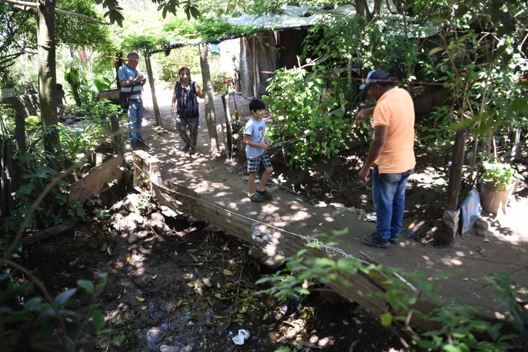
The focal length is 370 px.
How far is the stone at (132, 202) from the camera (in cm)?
560.2
